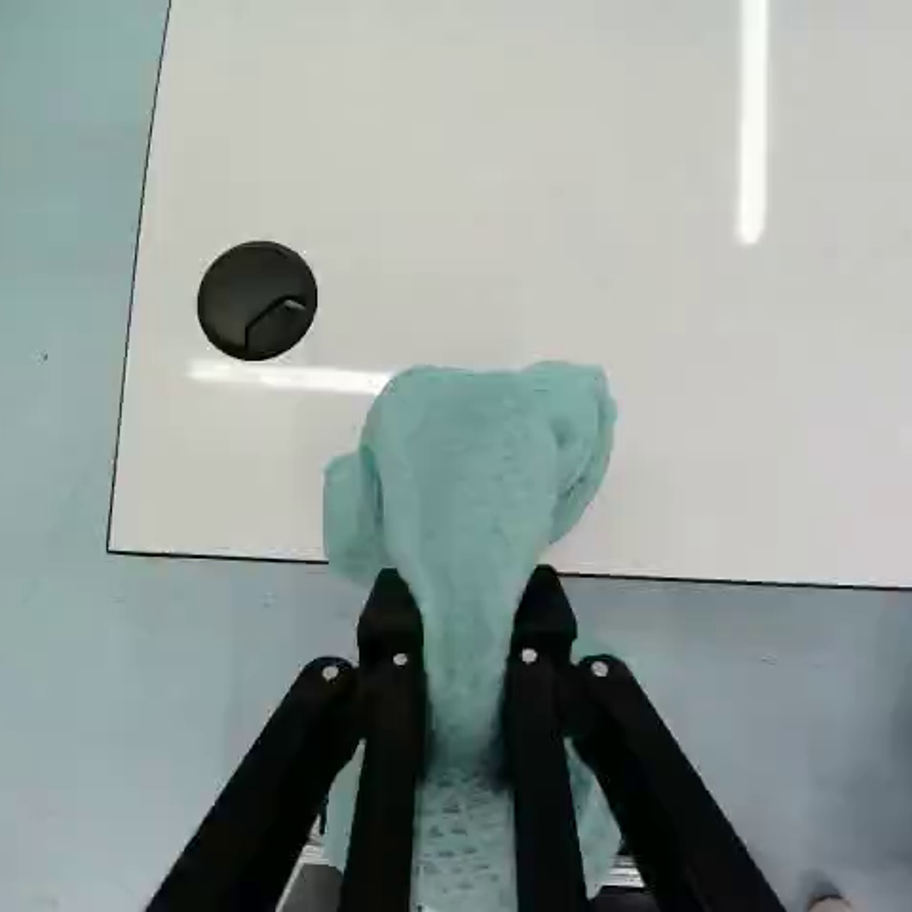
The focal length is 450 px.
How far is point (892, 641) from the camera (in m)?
1.01
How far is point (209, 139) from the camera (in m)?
0.34
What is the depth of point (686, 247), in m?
0.32
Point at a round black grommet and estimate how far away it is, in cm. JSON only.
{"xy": [259, 301], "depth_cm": 33.0}
